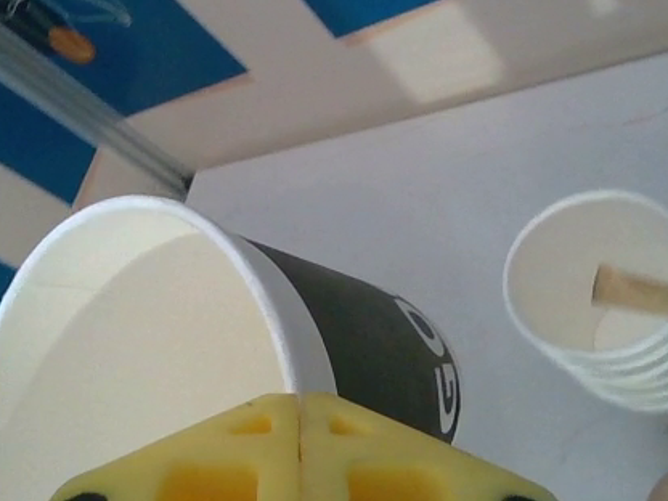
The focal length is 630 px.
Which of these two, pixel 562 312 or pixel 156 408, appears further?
pixel 562 312

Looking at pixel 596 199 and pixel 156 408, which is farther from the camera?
pixel 596 199

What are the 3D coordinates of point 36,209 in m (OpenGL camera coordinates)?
(-0.387, 0.053, -0.795)

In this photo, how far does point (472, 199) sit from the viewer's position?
618 millimetres

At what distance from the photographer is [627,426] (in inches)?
17.91

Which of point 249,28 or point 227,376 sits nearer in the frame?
point 227,376

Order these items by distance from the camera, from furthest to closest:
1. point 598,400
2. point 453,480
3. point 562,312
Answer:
1. point 598,400
2. point 562,312
3. point 453,480

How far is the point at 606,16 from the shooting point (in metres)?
0.56

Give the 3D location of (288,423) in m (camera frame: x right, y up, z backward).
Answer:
(-0.006, -0.022, -0.081)

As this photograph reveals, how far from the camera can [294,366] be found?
0.10 m

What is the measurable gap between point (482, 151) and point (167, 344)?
0.53 m

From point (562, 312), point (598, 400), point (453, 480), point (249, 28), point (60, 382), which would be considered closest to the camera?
point (453, 480)

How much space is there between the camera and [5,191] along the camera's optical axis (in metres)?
0.76

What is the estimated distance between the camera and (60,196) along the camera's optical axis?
82.4 centimetres

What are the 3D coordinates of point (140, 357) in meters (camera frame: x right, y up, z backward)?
(-0.048, -0.026, -0.157)

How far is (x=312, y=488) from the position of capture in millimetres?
67

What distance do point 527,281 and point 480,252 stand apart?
0.25 m

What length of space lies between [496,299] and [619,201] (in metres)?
0.24

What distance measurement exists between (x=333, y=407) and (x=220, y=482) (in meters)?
0.02

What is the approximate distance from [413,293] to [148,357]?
0.47 m

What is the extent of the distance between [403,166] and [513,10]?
19.6 cm

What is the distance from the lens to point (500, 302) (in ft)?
1.82

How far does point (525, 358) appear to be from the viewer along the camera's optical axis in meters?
0.52
